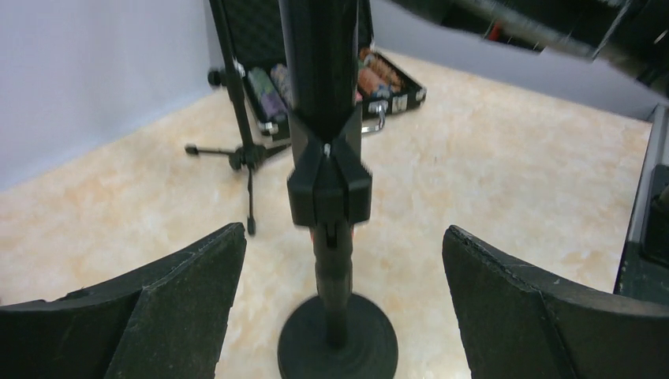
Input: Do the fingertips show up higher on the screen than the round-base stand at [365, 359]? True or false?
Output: True.
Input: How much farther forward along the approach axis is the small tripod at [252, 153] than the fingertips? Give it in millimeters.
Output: Looks like 256 mm.
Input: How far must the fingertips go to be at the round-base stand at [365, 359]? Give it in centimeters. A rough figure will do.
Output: About 20 cm.
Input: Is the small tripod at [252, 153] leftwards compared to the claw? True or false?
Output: true
